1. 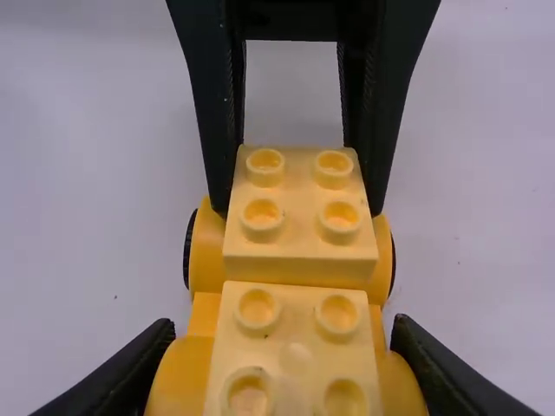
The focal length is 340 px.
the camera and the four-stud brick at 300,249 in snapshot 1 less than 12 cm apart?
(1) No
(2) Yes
(2)
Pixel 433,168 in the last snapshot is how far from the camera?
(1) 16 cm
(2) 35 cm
(1)
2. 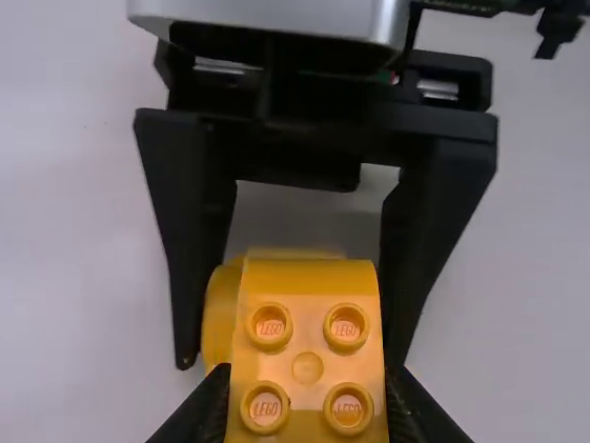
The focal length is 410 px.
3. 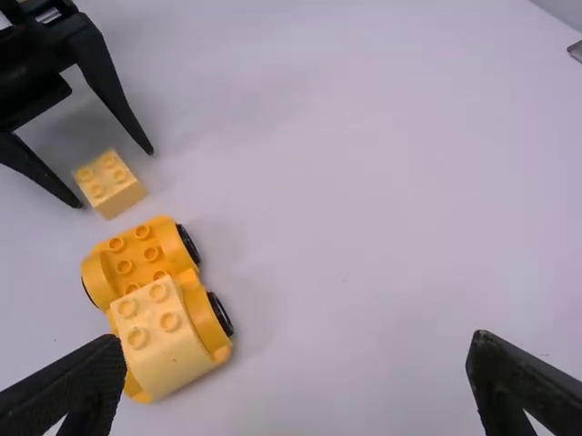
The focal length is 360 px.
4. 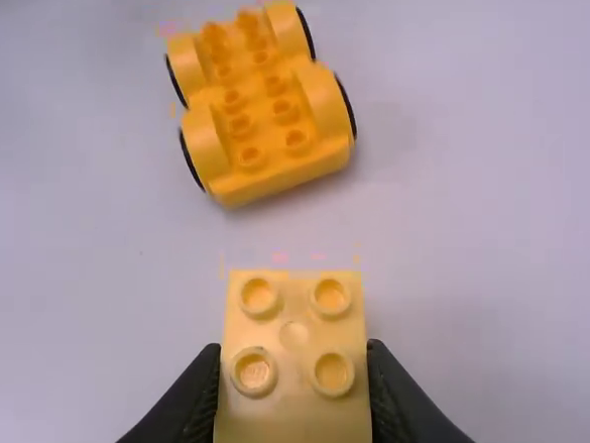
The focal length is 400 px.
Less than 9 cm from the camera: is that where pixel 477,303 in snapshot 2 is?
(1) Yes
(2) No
(2)
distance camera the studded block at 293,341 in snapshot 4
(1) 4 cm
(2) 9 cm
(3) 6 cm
(2)
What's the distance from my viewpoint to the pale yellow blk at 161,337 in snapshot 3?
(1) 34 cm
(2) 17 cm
(2)
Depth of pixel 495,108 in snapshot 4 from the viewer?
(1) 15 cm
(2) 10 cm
(1)
